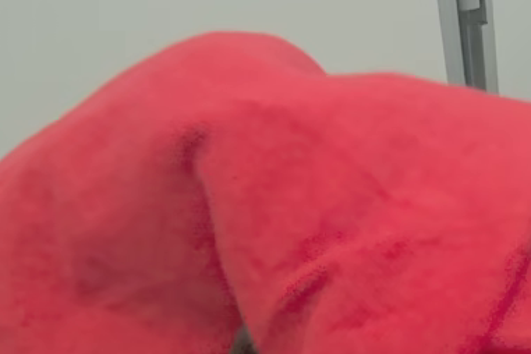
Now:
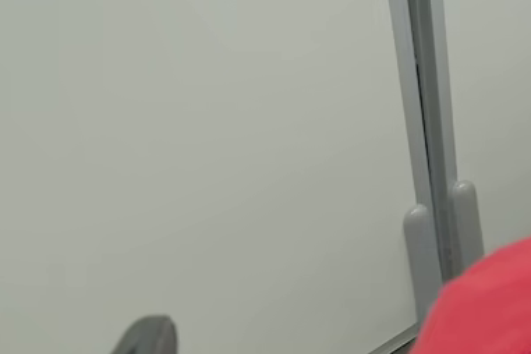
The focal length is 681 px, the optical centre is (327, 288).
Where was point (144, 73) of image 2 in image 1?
hidden
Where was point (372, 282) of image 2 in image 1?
hidden
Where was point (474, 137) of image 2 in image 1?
hidden
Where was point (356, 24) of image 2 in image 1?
[409, 51]
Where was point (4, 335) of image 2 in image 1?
hidden
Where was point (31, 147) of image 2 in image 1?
hidden
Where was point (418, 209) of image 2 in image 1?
hidden
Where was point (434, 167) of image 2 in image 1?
hidden
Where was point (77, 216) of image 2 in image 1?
hidden
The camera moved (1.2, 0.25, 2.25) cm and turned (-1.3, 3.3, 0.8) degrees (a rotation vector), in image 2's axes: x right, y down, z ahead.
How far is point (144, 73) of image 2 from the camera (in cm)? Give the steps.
Match in image 1: hidden, so can't triangulate
Depth ≈ 58.5 cm
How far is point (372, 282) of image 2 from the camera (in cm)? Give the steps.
Match in image 1: hidden, so can't triangulate
Depth ≈ 82.2 cm
